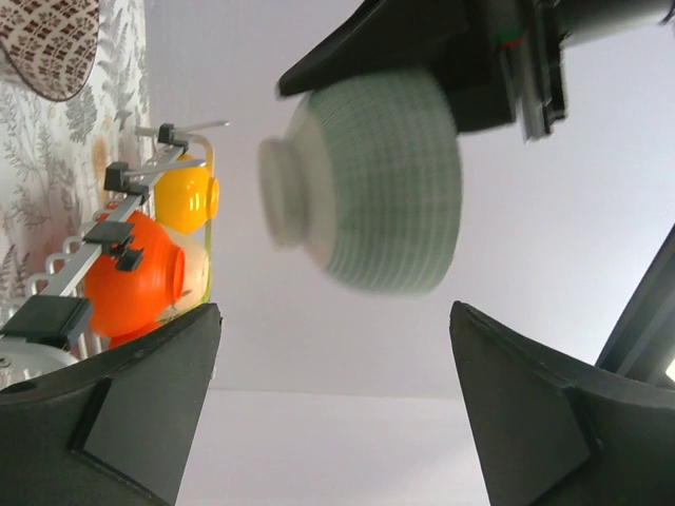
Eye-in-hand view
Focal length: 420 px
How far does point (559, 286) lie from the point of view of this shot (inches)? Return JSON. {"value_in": 33.1}
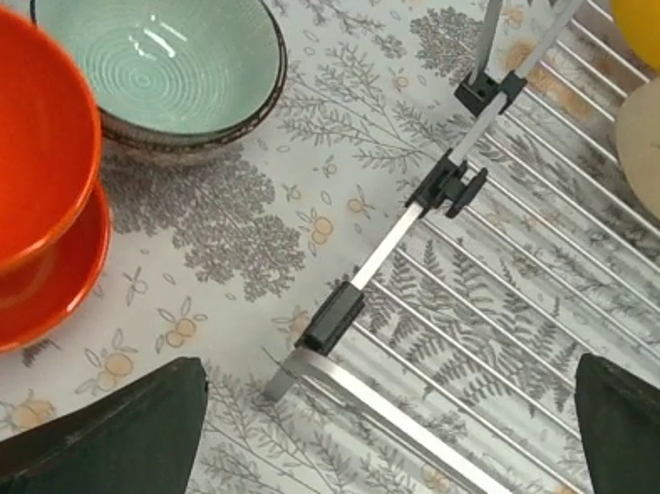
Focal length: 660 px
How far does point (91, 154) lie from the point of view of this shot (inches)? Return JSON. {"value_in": 10.2}
